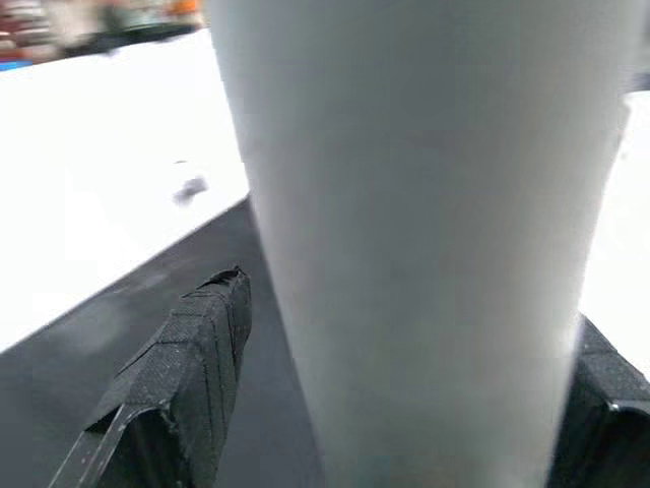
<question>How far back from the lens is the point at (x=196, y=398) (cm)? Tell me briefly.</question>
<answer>The z-distance from the camera to the point at (x=196, y=398) is 6.5 cm.</answer>
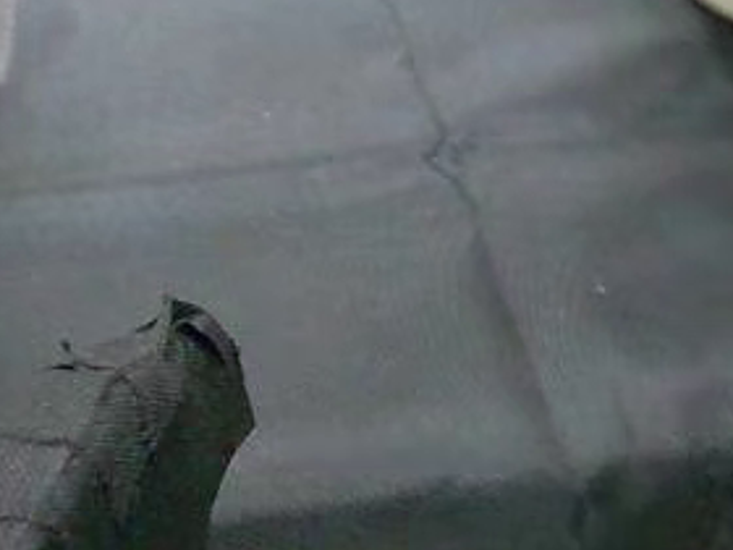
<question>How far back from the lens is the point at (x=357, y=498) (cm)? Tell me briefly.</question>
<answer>The z-distance from the camera to the point at (x=357, y=498) is 15.9 cm.</answer>
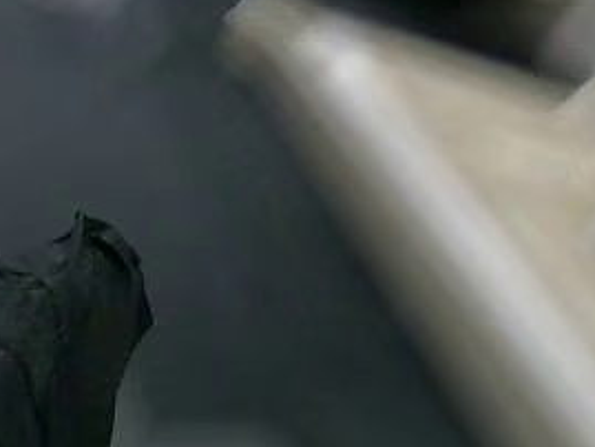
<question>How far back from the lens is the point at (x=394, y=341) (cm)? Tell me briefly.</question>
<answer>The z-distance from the camera to the point at (x=394, y=341) is 42.1 cm.</answer>
